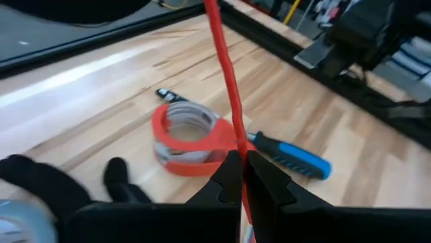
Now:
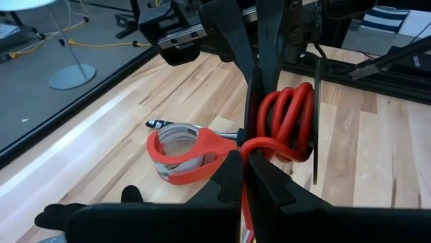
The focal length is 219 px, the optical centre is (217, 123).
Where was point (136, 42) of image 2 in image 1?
[162, 2]
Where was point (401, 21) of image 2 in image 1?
[427, 71]
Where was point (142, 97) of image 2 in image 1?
[158, 60]
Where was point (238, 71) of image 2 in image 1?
[271, 66]
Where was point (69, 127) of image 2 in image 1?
[67, 66]
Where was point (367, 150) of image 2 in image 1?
[387, 199]
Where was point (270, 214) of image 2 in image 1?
on the gripper
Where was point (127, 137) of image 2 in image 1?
[130, 99]
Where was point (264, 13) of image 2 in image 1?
out of view
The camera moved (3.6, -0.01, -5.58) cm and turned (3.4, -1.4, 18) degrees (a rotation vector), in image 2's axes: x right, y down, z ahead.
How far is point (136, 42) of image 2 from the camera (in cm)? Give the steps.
Same point in image 1: (162, 2)
Lens distortion: small
Without the rotation = (162, 2) rotated by (-3.4, 1.4, -18) degrees = (138, 40)
Disparity in x = 138 - 136 = 2 px, too small to triangulate
Depth ≈ 250.2 cm
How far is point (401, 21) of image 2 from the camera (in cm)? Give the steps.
Same point in image 1: (427, 71)
Lens distortion: small
Without the rotation = (427, 71) rotated by (-3.4, 1.4, -18) degrees = (408, 20)
Disparity in x = 408 - 401 = 7 px, too small to triangulate
Depth ≈ 239.1 cm
